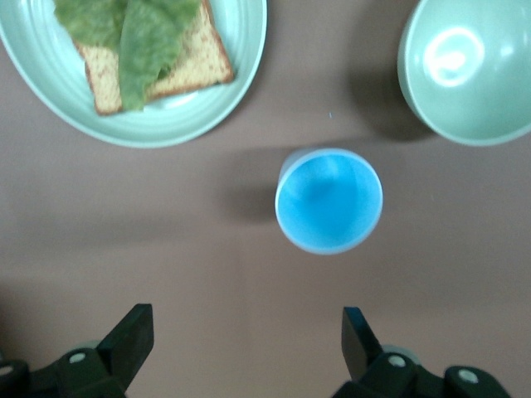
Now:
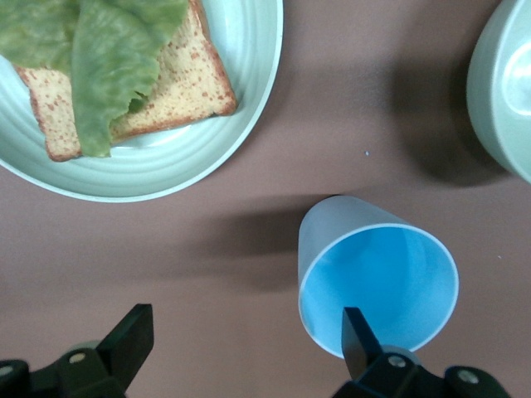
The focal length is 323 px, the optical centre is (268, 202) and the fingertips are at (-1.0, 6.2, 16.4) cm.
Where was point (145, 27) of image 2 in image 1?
[171, 18]
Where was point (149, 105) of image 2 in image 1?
[171, 75]
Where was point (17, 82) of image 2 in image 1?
[76, 57]
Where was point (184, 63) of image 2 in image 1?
[197, 44]
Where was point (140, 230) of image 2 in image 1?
[159, 173]
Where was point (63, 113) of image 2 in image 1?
[108, 79]
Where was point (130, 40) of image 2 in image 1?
[161, 27]
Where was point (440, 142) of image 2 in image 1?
[385, 109]
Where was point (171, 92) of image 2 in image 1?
[187, 65]
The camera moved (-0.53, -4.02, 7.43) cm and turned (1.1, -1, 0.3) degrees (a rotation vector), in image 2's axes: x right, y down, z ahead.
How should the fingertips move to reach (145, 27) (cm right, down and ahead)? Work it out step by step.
In image 1: (171, 18)
Lens distortion: small
Corrected for the turn = (171, 18) rotated by (-1.1, 1, -0.3) degrees = (177, 28)
Shift in x = 177 - 145 = 32 px
Pixels from centre = 177 - 268 = -91 px
Depth = (focal length × move right - pixels from centre × move ahead) / shift = (323 × (-0.53) - (-91) × 7.43) / 32 = (-171.19 - (-676.13)) / 32 = 504.94 / 32 = 15.8 cm
Right of the camera ≈ -6.1 cm
Down from the camera ≈ -8.7 cm
Offset = (right, down, depth) - fingertips = (-6.1, -8.7, 15.8) - (-1.0, 6.2, 16.4) = (-5.1, -14.9, -0.6) cm
Between the fingers? no
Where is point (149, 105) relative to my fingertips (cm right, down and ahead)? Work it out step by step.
In image 1: (171, 75)
Lens distortion: small
Corrected for the turn = (171, 75) rotated by (-1.1, 1, -0.3) degrees = (177, 83)
Shift in x = 177 - 149 = 28 px
Pixels from centre = 177 - 268 = -91 px
Depth = (focal length × move right - pixels from centre × move ahead) / shift = (323 × (-0.53) - (-91) × 7.43) / 28 = (-171.19 - (-676.13)) / 28 = 504.94 / 28 = 18.0 cm
Right of the camera = (x - centre x) × depth / focal length = (149 - 268) × 18.0 / 323 = -6.6 cm
Down from the camera = (y - centre y) × depth / focal length = (105 - 202) × 18.0 / 323 = -5.4 cm
Offset = (right, down, depth) - fingertips = (-6.6, -5.4, 18.0) - (-1.0, 6.2, 16.4) = (-5.6, -11.6, 1.6) cm
Between the fingers? no
